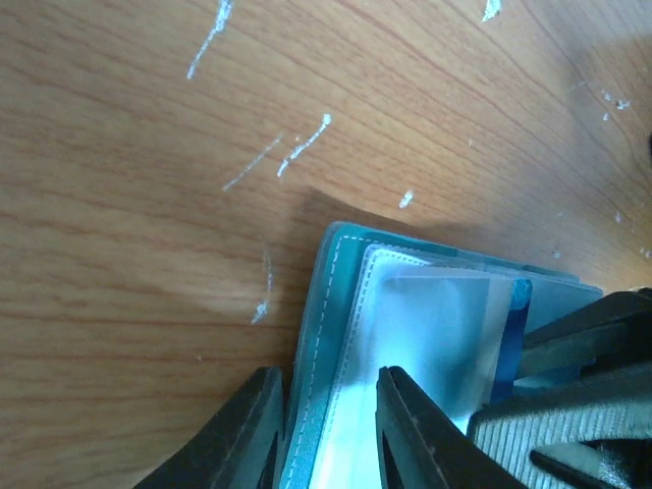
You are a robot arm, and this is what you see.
How far is the card holder near (409, 316) laterally from where the fingertips are?
About 0.8 in right.

Along the gripper's pointing direction, how far is the fingertip plane from the card holder near (409, 316)?
0.7 in along the approach axis.

wrist cam: the card holder near (409, 316) above or below the jaws' center line, how far
0.4 in up relative to the gripper axis.

